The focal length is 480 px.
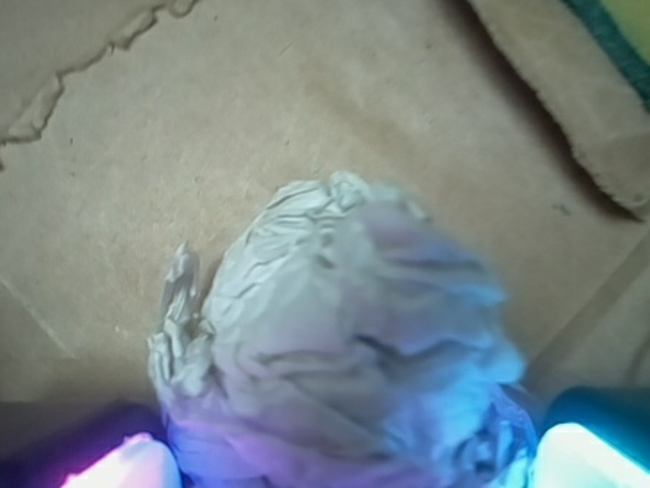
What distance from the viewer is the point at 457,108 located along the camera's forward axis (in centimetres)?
8.7

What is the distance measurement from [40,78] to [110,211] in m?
0.03

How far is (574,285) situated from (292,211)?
53mm

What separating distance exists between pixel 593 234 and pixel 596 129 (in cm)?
1.9

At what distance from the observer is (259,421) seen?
68mm

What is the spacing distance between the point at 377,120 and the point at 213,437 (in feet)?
0.19

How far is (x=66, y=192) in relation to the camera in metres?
0.08

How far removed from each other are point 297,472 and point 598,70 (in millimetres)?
85

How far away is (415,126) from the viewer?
0.09 meters

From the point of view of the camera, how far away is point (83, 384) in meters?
0.08

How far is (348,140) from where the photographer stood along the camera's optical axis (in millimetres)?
85

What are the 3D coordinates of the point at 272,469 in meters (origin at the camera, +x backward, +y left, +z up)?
(-0.068, 0.008, -0.033)

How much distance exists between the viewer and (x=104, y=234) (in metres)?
0.08

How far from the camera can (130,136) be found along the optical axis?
82 millimetres

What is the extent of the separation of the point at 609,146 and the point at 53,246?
96 mm

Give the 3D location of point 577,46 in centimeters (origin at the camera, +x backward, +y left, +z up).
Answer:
(-8.4, -4.5, 3.6)

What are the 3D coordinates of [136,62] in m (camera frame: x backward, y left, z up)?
(-0.084, 0.033, 0.031)

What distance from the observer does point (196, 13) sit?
86 mm
